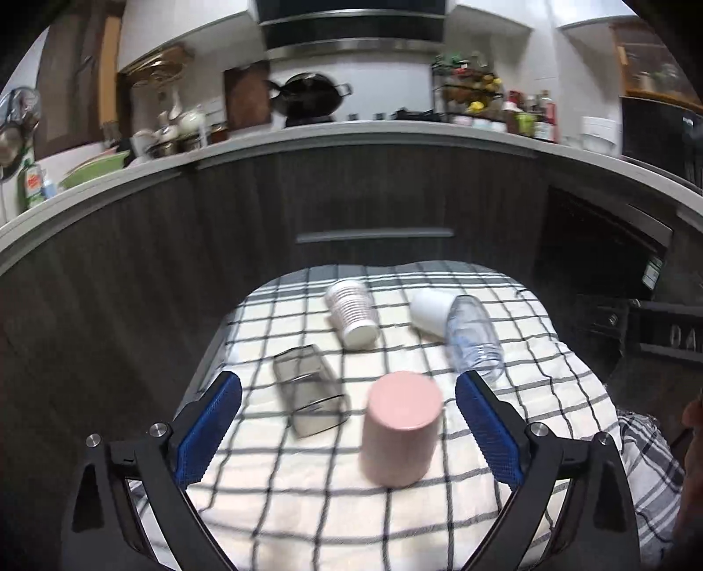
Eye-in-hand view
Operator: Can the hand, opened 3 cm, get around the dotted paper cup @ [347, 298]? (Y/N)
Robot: N
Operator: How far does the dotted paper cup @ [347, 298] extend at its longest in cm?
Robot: 10.8
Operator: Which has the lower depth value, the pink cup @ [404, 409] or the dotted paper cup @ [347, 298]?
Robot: pink cup
